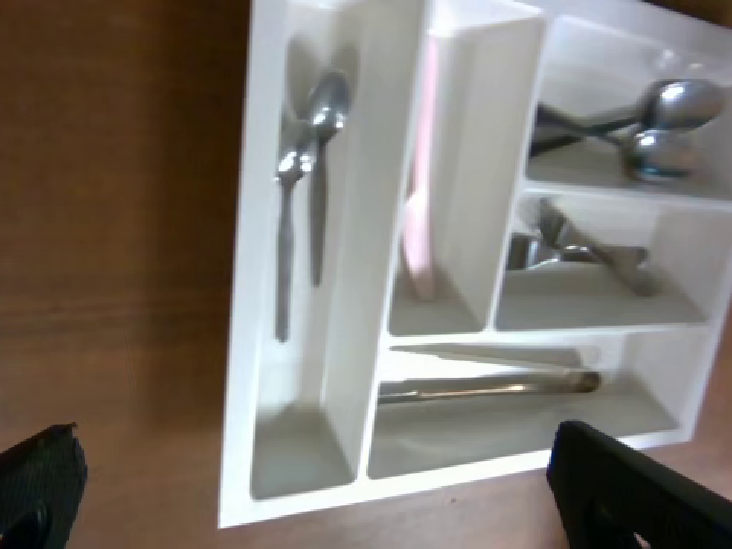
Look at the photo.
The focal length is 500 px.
Input: My fingers vs the white tray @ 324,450: how far apart, left to right?
Output: right by 3mm
Input: From the fingertips, how far forward (along the gripper axis) is the white tray?
Output: 175mm
Input: Figure out the distance from the fingertips to the shiny steel spoon @ 327,104.
Output: 229mm
